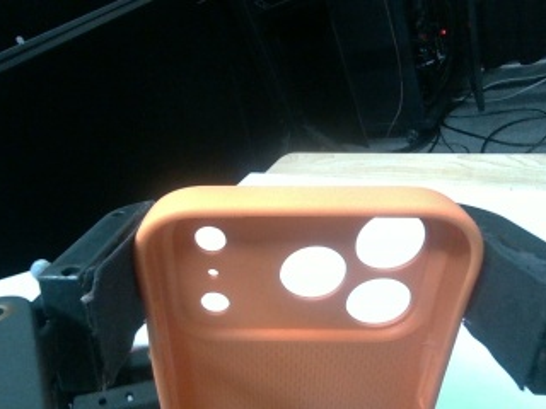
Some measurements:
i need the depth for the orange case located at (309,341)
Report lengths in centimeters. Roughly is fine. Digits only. 9
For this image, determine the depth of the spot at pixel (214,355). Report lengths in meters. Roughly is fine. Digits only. 0.09
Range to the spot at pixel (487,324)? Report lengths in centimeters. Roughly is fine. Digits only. 8
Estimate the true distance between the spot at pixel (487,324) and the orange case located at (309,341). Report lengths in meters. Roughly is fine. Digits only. 0.04
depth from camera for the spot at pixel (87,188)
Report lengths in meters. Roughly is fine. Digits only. 1.08
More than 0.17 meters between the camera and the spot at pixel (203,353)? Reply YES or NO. NO
